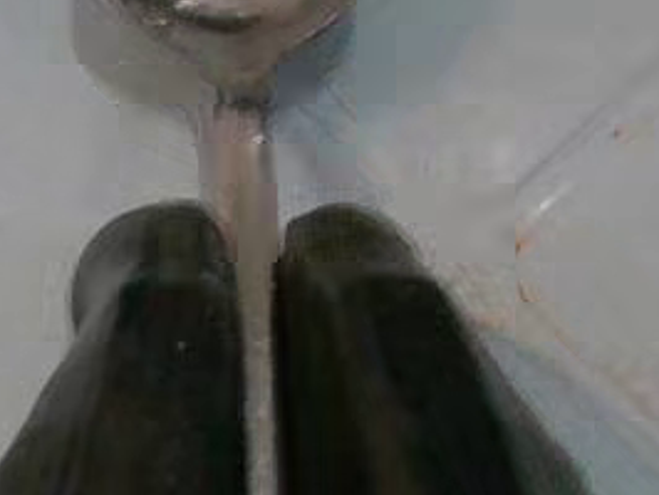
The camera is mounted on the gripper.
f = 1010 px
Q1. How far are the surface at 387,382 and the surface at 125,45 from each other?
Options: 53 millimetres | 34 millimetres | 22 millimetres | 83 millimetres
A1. 83 millimetres

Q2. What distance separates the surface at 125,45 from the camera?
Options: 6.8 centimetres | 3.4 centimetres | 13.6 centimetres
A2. 13.6 centimetres

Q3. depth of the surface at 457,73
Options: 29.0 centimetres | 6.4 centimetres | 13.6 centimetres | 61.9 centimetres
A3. 13.6 centimetres

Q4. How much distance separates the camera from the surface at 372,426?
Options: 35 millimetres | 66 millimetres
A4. 66 millimetres

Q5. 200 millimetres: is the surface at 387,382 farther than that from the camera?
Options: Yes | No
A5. No

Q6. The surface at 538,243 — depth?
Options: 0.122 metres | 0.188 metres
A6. 0.122 metres

